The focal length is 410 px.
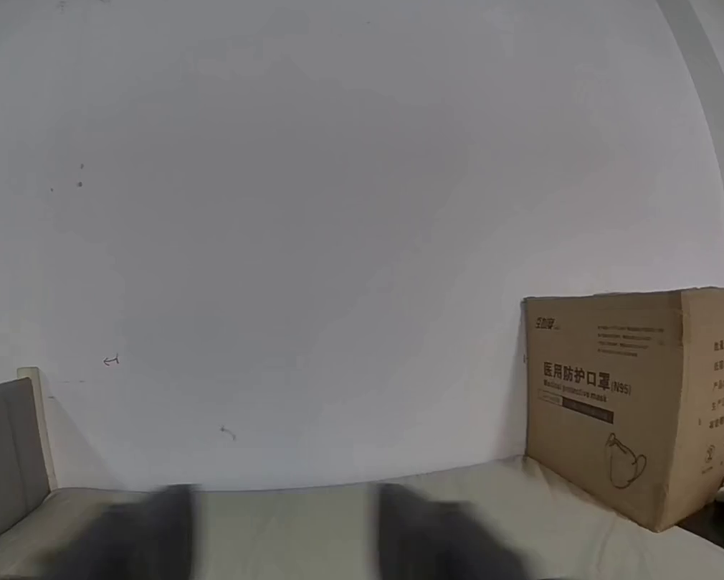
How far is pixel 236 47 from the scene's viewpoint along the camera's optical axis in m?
1.106

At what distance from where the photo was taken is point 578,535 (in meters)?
0.684

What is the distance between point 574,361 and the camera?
994mm

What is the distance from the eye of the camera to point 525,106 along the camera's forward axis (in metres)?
1.269

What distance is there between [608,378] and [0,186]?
1.845 metres

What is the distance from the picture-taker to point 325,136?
113.8 centimetres

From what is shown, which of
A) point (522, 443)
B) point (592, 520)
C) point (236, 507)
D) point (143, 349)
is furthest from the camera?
point (522, 443)

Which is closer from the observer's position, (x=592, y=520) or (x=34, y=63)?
(x=592, y=520)

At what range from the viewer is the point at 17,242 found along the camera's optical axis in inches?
37.22

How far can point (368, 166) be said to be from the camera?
115.6cm

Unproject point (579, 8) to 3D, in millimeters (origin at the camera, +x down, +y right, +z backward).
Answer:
(-1222, 1015, -1375)

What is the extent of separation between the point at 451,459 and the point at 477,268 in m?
0.575

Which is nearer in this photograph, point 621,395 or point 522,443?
point 621,395

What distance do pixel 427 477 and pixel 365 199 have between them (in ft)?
2.666

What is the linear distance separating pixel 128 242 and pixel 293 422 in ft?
2.289

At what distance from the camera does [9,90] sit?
95.0 cm

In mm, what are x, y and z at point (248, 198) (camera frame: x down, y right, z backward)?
(-260, -311, -1088)

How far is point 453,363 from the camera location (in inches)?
46.19

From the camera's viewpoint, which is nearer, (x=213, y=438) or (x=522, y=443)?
(x=213, y=438)

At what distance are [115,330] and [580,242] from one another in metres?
1.495

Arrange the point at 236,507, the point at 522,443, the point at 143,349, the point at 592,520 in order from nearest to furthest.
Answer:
1. the point at 592,520
2. the point at 236,507
3. the point at 143,349
4. the point at 522,443

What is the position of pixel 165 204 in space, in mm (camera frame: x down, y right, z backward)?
(-252, -549, -1044)

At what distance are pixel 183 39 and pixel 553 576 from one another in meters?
1.683
